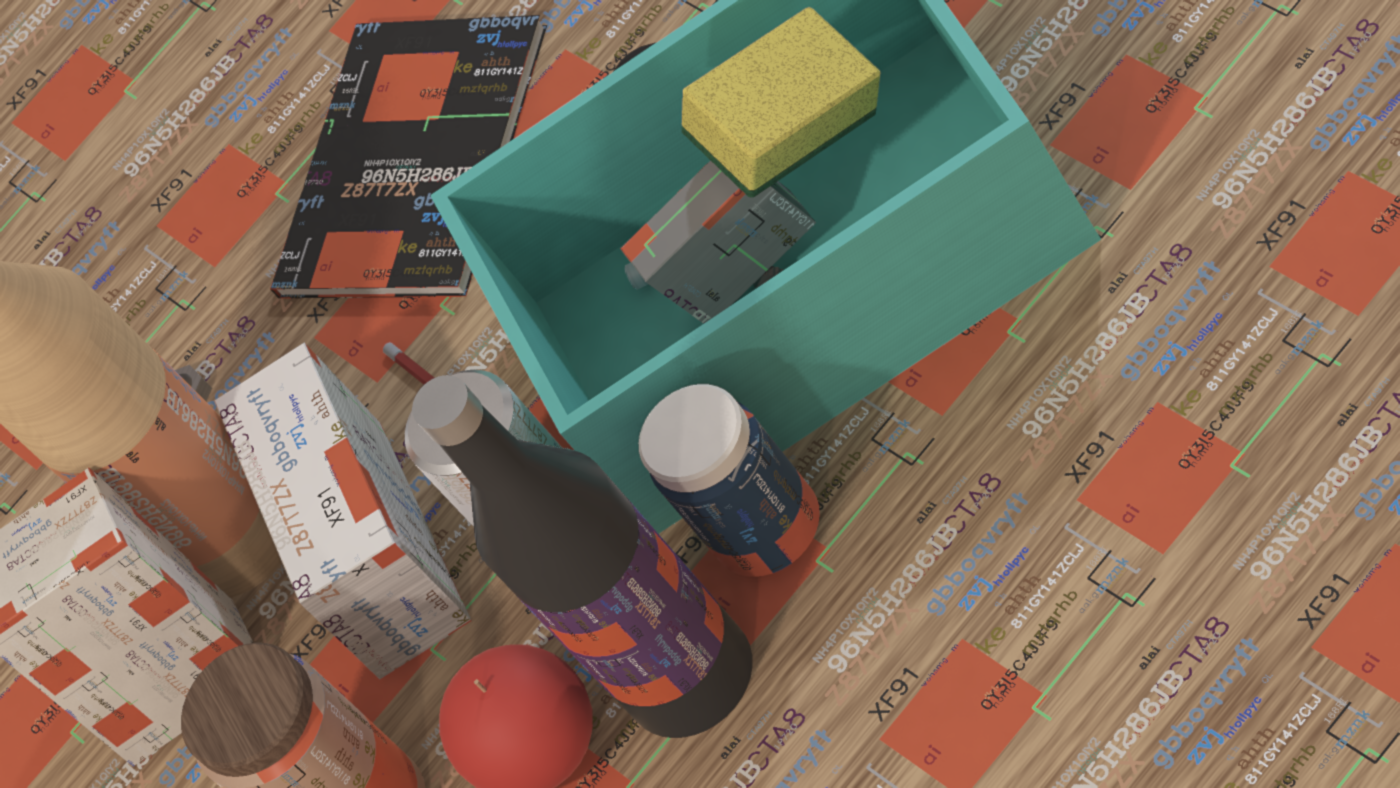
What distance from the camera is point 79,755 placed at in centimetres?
229.9

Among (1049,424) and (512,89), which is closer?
(1049,424)

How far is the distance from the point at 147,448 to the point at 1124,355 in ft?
1.78

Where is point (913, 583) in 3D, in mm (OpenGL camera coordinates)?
(115, -102, -2123)

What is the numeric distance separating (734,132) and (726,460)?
19.2 cm

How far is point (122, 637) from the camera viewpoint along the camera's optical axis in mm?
2198

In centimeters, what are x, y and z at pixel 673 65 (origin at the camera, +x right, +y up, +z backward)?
(-1.5, 18.6, -223.8)

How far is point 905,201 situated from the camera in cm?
210.1

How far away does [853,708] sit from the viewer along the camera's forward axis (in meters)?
2.10

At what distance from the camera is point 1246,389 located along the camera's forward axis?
209.9 cm

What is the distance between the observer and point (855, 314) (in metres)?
2.15

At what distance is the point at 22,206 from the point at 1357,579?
0.96 m

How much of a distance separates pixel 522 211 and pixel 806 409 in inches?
8.42

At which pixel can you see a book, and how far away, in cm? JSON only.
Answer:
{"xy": [402, 153], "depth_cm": 242.0}

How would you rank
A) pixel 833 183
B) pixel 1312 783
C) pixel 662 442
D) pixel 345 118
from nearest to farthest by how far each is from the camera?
1. pixel 1312 783
2. pixel 662 442
3. pixel 833 183
4. pixel 345 118

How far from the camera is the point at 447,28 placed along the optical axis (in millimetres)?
2459

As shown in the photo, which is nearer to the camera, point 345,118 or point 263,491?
point 263,491

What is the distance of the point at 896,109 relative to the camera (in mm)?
2290
